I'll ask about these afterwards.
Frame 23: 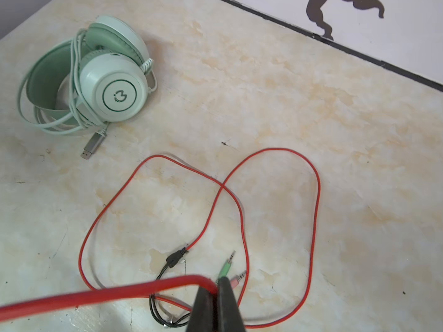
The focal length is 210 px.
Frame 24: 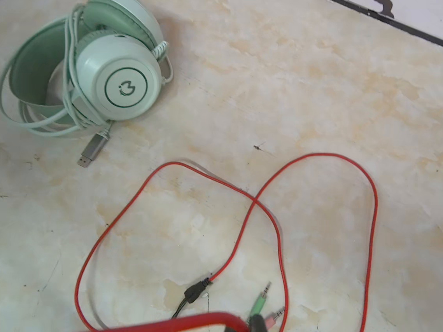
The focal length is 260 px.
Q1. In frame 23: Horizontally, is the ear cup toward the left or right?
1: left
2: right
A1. 1

